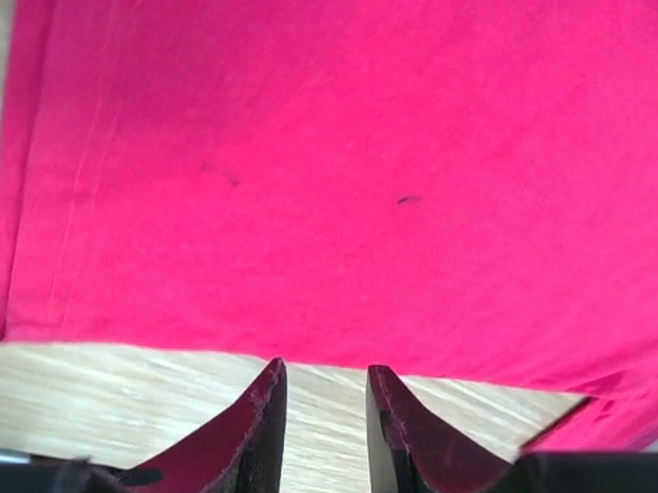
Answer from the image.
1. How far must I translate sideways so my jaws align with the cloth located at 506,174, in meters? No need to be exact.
Approximately 0.08 meters to the right.
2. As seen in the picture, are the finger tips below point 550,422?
No.
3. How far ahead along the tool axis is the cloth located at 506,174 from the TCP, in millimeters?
Roughly 127 millimeters.
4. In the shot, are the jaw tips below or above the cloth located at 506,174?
In the shot, the jaw tips are below the cloth located at 506,174.
